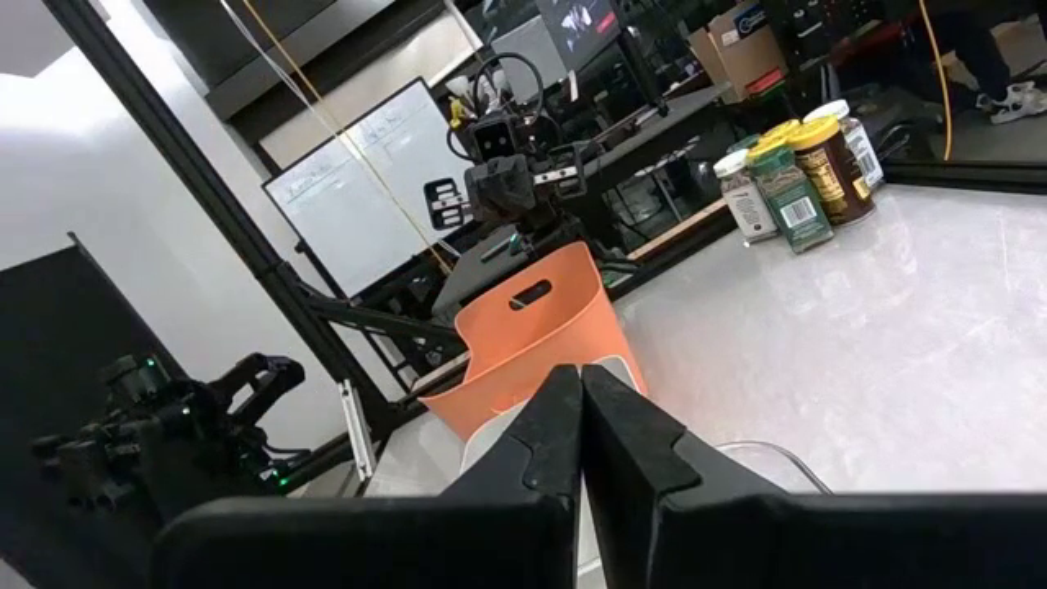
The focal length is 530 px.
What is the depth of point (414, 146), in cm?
332.7
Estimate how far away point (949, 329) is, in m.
0.351
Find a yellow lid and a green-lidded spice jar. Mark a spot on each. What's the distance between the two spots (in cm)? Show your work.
Yellow lid: at (820, 130), depth: about 53.6 cm
Green-lidded spice jar: at (782, 182), depth: about 55.6 cm
Offset in the image plane: about 5.7 cm
Depth offset = 55.6 - 53.6 = 2.0 cm
Distance = sqrt(offset in the image plane^2 + depth offset^2) = sqrt(5.7^2 + 2.0^2) = 6.0 cm
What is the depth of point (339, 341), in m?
0.781
